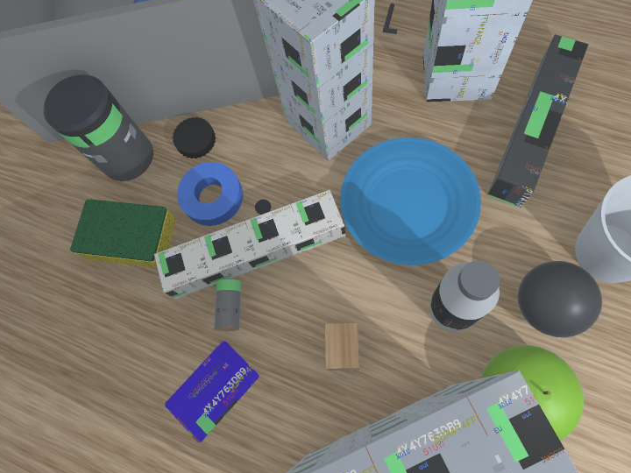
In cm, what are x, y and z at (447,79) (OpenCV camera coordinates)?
(14.6, -17.4, 54.4)

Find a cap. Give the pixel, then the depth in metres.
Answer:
(194, 137), 0.586 metres

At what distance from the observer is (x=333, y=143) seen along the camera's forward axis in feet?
1.797

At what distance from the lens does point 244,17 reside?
48.3cm

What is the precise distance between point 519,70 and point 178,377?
1.715 feet

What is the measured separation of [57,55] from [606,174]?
58.5 centimetres

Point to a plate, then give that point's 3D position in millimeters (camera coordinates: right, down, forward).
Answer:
(410, 201), at (105, -39, 544)

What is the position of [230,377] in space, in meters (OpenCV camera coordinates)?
(-0.086, 0.143, 0.505)

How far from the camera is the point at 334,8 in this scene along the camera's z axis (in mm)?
393

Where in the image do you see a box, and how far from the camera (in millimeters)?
(320,51), 402 millimeters

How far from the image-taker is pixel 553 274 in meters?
0.445

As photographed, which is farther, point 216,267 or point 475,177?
point 475,177

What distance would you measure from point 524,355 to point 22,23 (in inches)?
26.22

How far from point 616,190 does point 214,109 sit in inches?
17.56

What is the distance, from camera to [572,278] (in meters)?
0.438

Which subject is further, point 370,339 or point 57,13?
point 57,13

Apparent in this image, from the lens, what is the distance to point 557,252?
20.29 inches

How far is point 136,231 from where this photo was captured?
528 mm

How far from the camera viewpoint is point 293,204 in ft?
1.708

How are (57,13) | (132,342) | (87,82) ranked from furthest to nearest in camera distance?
(57,13) → (132,342) → (87,82)
